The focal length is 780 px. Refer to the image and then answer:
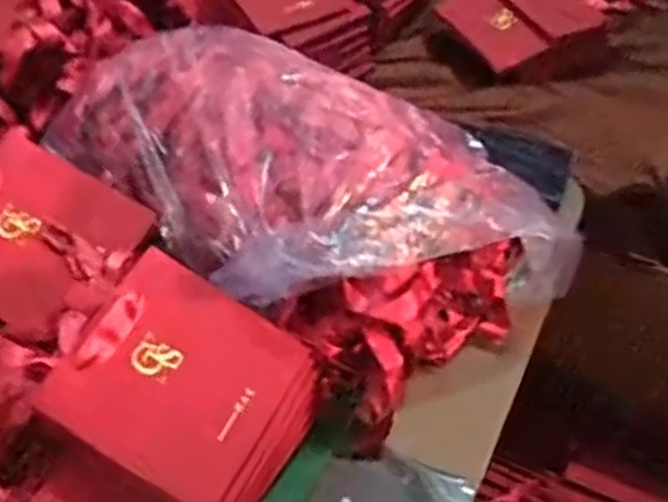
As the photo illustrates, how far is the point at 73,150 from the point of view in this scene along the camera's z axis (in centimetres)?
69.4

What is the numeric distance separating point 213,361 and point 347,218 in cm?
13.8

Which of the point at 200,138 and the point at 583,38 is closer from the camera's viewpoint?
the point at 200,138

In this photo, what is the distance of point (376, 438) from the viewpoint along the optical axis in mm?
601

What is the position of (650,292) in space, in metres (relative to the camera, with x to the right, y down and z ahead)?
(0.338, 0.044, 0.840)

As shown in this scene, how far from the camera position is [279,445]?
1.869 feet

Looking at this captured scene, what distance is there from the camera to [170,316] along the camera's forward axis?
545mm

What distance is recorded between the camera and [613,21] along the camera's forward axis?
0.938 metres

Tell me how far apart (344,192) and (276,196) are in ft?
0.194

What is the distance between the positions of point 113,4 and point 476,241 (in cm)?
46.0

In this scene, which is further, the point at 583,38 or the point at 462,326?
the point at 583,38

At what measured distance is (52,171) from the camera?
657 mm

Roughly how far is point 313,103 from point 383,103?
0.227 ft

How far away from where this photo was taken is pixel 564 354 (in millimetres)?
928

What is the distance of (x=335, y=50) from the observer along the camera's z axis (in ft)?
2.816

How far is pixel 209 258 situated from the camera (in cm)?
61.5

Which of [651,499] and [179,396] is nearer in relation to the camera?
[179,396]

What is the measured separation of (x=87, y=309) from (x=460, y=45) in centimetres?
53.4

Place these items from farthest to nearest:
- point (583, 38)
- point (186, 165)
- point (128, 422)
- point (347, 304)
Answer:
1. point (583, 38)
2. point (186, 165)
3. point (347, 304)
4. point (128, 422)

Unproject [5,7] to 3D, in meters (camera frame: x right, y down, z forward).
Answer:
(-0.385, -0.285, 0.917)

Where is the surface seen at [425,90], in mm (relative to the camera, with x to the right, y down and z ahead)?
(104, -180, 886)

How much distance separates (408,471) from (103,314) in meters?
0.258

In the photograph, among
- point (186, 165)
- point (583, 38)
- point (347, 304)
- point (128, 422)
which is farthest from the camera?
point (583, 38)
